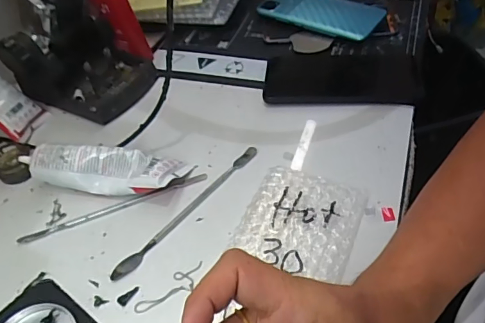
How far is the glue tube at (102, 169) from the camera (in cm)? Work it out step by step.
Opposite edges: (19, 158), (183, 168)
Actual size: about 15.6 cm
Size in the image = sqrt((183 - 19)^2 + (168 - 158)^2) = 164 px
Focal length: about 440 px
Depth = focal length * actual size / size in the image = 440 * 15.6 / 164 = 41.9 cm
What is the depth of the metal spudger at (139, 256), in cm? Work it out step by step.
Opposite edges: (111, 280), (256, 150)
Actual size: about 17.6 cm
Size in the image = sqrt((256 - 111)^2 + (280 - 150)^2) = 195 px
Depth = focal length * actual size / size in the image = 440 * 17.6 / 195 = 39.7 cm
